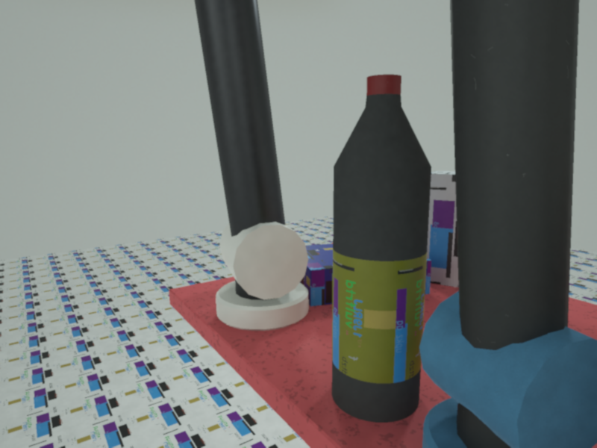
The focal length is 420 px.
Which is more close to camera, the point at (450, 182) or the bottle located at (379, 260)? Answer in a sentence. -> The closer one is the bottle located at (379, 260).
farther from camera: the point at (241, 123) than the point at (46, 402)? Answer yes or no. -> no
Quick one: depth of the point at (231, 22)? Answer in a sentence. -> I'd estimate 51.8 cm.
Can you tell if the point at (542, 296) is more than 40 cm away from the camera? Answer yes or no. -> no
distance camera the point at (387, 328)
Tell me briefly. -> Roughly 37.4 cm from the viewpoint.
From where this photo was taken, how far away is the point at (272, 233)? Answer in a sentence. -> It's about 56.8 cm away.
